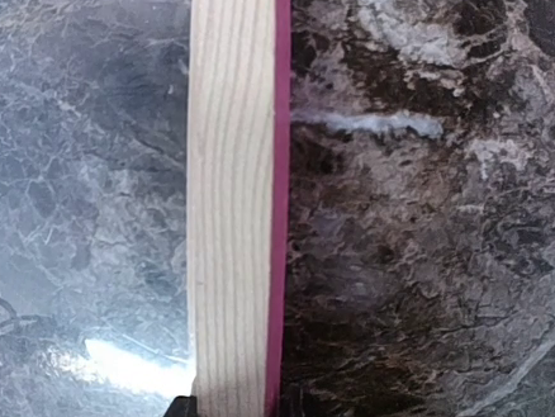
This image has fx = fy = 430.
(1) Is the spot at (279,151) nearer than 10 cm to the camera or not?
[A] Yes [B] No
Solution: A
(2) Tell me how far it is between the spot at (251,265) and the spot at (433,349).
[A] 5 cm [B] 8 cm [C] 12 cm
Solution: A
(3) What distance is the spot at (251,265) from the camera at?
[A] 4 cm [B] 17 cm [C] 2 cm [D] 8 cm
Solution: D
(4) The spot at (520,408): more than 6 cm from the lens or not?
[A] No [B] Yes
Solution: B
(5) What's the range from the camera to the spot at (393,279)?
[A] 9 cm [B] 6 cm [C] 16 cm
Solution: A
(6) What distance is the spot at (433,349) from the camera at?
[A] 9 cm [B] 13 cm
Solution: A
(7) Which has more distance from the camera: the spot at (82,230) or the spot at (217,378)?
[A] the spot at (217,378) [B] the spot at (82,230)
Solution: B
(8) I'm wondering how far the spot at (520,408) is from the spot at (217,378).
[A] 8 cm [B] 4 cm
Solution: A
